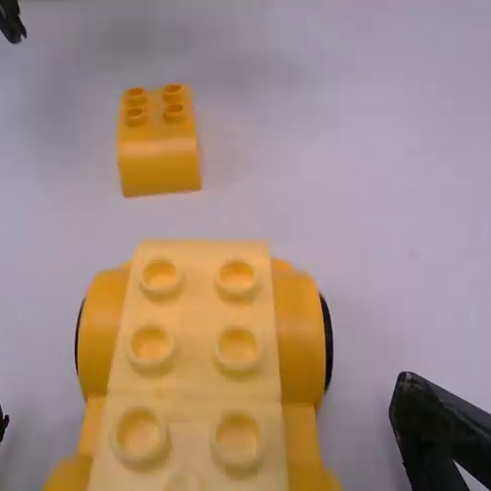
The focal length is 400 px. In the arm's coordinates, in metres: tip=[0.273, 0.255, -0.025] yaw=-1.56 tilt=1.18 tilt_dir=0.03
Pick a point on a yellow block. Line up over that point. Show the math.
Yellow block: pixel (159, 444)
Going straight down, the gripper lands at: (196, 397)
Offset right in the picture ≈ -0.004 m
Offset up in the picture ≈ -0.018 m
Picture right, in the arm's axes = (cos(yaw), sin(yaw)) = (cos(-1.56), sin(-1.56)) = (0.011, -1.000)
Picture up, in the arm's axes = (-sin(yaw), cos(yaw)) = (1.000, 0.011)
Move = offset right × picture right + offset up × picture up = -0.004 × (0.011, -1.000) + (-0.018) × (1.000, 0.011) = (-0.018, 0.004) m
Target = tip + move = (0.273, 0.255) + (-0.018, 0.004) = (0.255, 0.259) m
Length of the move = √((-0.018)² + 0.004²) = 0.018 m
Lined up already (within 0.02 m)? 0.018 < 0.02, so yes
